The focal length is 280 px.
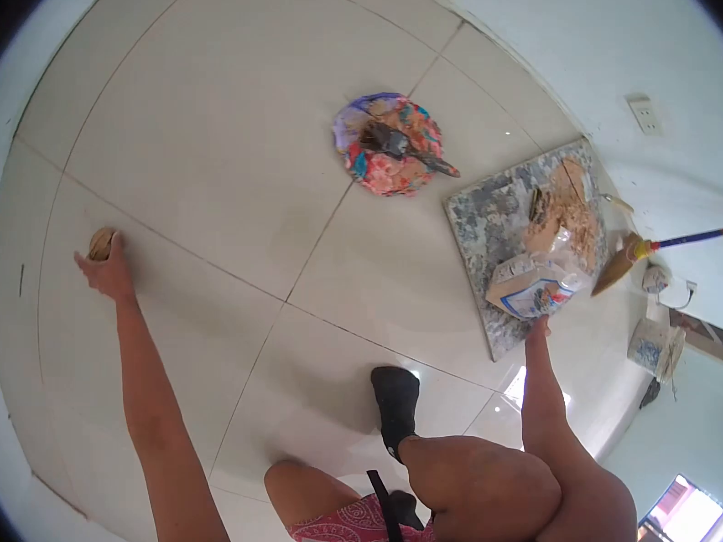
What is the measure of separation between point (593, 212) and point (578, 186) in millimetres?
126

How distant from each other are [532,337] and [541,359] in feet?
0.334

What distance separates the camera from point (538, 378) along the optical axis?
0.397 m

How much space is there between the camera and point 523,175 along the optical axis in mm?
533

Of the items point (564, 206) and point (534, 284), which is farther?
point (564, 206)

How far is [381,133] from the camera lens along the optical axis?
1.383 feet

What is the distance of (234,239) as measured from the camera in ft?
1.451

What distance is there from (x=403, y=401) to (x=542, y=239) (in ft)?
1.669

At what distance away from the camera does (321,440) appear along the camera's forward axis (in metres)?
0.568

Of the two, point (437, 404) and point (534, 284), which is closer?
point (534, 284)

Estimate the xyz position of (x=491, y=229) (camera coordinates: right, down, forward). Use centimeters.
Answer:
(27.5, -9.0, 54.7)

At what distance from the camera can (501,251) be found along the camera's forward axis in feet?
1.846

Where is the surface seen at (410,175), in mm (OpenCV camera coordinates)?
(87, -172, 480)

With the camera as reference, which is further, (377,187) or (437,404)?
(437,404)

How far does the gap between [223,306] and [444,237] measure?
1.414 ft

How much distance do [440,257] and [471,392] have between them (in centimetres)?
36.4

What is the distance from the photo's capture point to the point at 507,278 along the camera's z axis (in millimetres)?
508

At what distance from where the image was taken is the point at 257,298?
1.536 feet

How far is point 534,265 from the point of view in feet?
1.510

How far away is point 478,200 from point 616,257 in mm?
686

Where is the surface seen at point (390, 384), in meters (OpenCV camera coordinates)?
(0.059, 0.239, 0.558)
